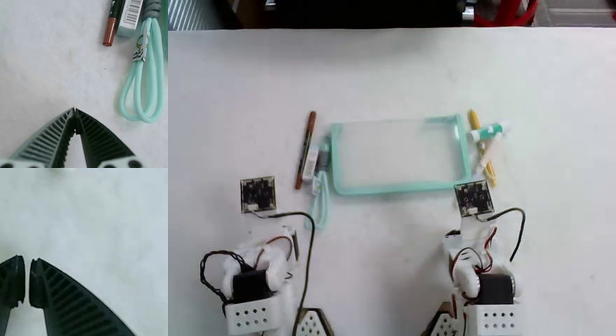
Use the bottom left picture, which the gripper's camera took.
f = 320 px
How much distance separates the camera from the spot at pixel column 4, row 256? ~5.6 inches
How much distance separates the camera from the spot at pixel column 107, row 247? ~6.0 inches
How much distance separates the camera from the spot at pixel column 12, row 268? ~4.9 inches
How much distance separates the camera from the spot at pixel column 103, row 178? ~6.0 inches
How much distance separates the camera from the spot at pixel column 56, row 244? ~5.8 inches
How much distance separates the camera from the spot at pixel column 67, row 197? ~5.8 inches
